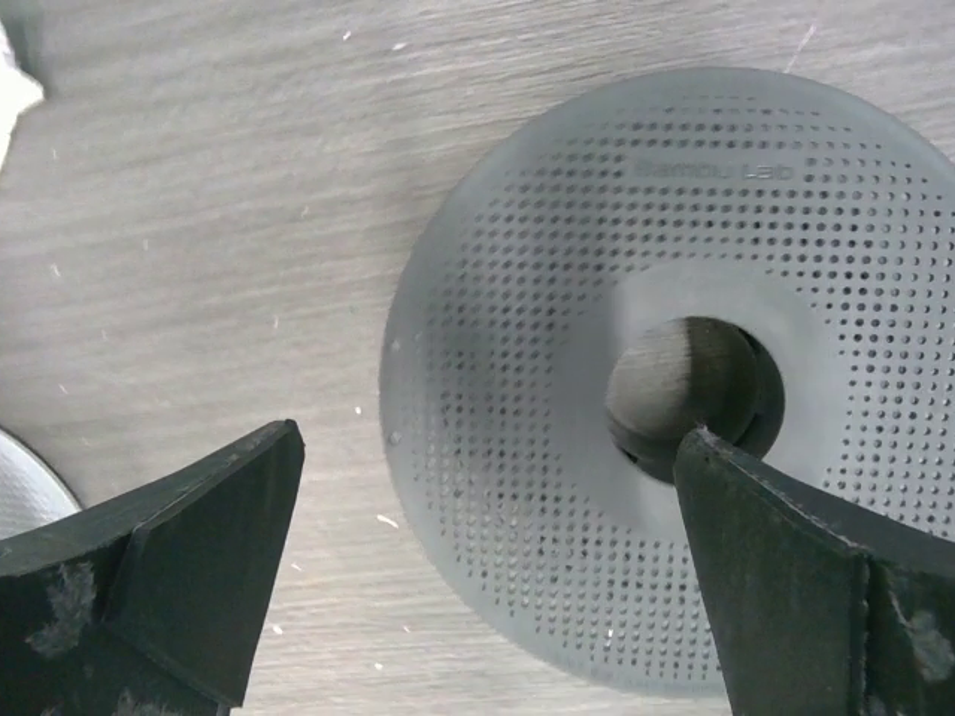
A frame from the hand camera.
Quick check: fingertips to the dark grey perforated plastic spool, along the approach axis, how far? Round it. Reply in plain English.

3in in the pointing direction.

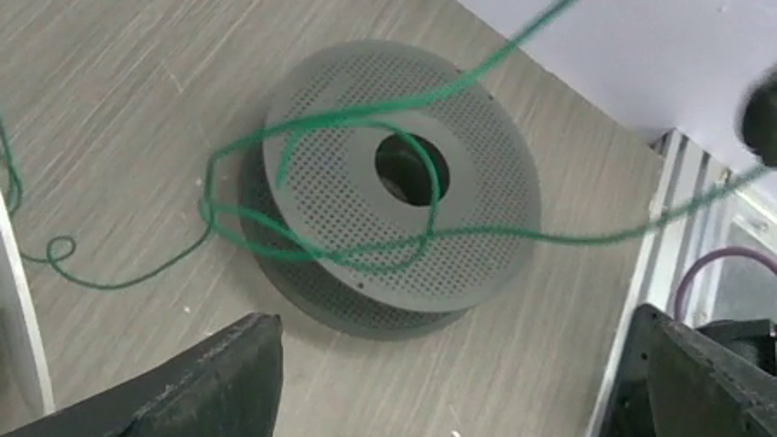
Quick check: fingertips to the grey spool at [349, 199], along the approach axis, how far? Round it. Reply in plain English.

9in in the pointing direction.

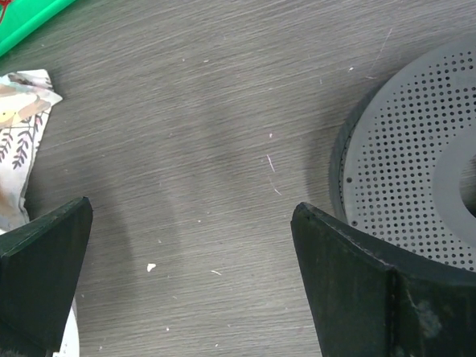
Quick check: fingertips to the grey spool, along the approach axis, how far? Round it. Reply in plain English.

4in in the pointing direction.

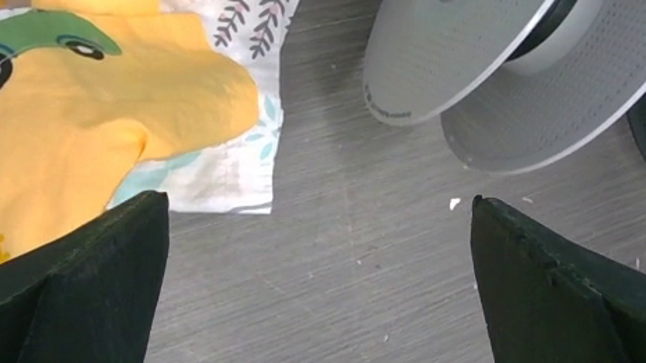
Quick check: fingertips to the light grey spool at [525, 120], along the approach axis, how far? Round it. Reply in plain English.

5in in the pointing direction.

